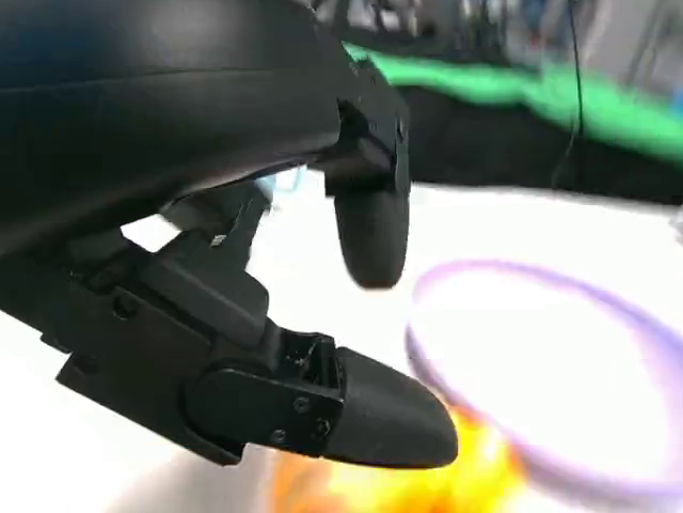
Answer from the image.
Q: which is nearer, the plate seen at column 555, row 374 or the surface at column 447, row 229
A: Of the plate seen at column 555, row 374 and the surface at column 447, row 229, the one in front from the camera's view is the plate seen at column 555, row 374.
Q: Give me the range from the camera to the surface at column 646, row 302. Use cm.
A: The z-distance from the camera to the surface at column 646, row 302 is 37.2cm.
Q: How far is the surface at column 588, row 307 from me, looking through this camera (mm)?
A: The surface at column 588, row 307 appears at a camera distance of 328mm.
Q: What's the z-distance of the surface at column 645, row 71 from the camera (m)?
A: The camera is separated from the surface at column 645, row 71 by 1.252m.
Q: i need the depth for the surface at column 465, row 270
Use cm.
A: The camera is separated from the surface at column 465, row 270 by 33.4cm.
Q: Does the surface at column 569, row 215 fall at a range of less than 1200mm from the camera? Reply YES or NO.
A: YES.
